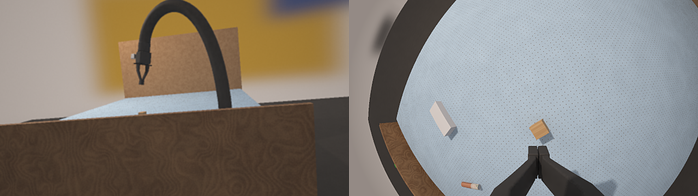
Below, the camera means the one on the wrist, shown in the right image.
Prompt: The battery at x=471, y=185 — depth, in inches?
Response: Close to 12 inches.

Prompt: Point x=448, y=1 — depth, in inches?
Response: Close to 48 inches.

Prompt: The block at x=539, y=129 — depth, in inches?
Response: Close to 10 inches.

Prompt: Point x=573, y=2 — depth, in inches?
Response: Close to 11 inches.

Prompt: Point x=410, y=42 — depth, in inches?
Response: Close to 55 inches.

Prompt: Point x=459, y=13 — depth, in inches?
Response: Close to 14 inches.

